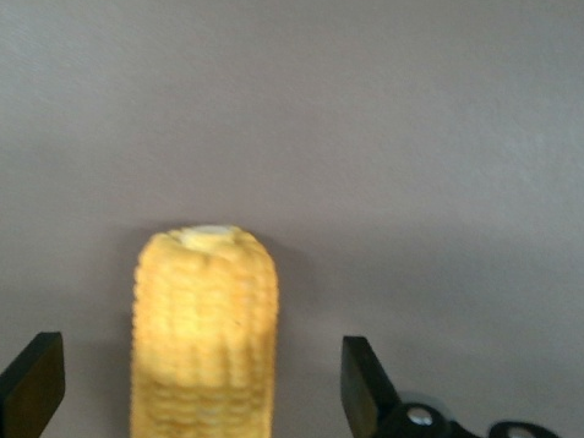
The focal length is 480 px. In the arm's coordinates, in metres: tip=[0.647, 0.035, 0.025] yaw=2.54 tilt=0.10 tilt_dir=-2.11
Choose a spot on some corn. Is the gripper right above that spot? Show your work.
Corn: at (206, 283)
Where the gripper would land: (207, 346)
Offset right in the picture ~ 0.000 m
Offset up in the picture ~ 0.026 m
Picture right, in the arm's axes = (cos(yaw), sin(yaw)) = (cos(2.54), sin(2.54)) = (-0.824, 0.566)
Picture up, in the arm's axes = (-sin(yaw), cos(yaw)) = (-0.566, -0.824)
Move = offset right * picture right + offset up * picture up = 0.000 * (-0.824, 0.566) + 0.026 * (-0.566, -0.824) = (-0.015, -0.021) m
Target = tip + move = (0.647, 0.035) + (-0.015, -0.021) = (0.632, 0.014) m
Length of the move = sqrt((-0.015)**2 + (-0.021)**2) = 0.026 m
Lined up (within 0.02 m)? 0.026 >= 0.02, so no
